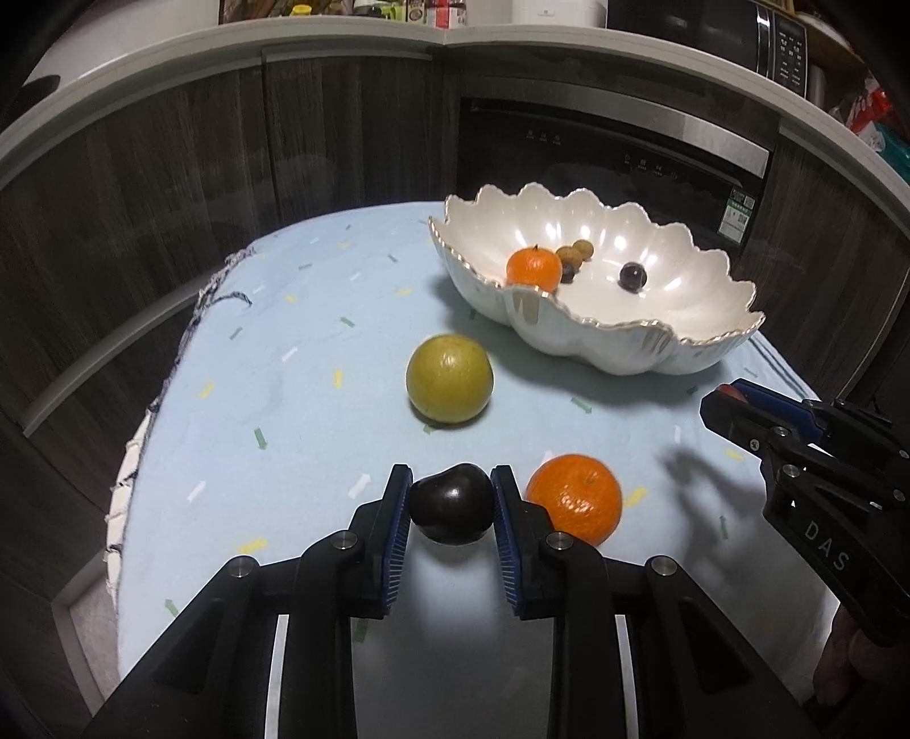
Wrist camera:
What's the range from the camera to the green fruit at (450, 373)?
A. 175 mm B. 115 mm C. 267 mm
A

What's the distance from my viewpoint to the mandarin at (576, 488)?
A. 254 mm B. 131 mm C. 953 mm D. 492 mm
B

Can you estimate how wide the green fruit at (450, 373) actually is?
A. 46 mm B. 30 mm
A

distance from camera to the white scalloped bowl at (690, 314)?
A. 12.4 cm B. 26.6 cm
B

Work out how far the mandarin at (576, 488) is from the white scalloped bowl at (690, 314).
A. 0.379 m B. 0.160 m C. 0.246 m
C

